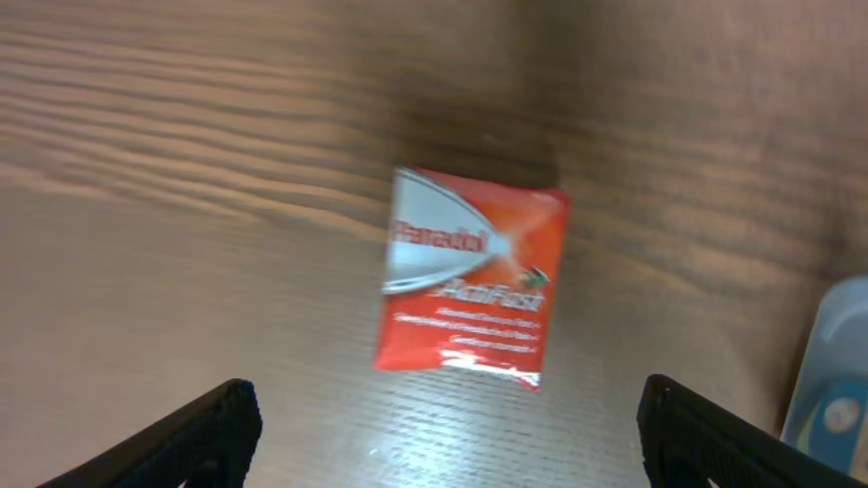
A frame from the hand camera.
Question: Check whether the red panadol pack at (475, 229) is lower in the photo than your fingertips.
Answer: no

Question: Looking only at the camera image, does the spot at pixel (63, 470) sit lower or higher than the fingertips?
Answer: lower

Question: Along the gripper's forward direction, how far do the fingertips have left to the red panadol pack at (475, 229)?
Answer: 90 millimetres

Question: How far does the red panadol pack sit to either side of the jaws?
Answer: right: 16 millimetres

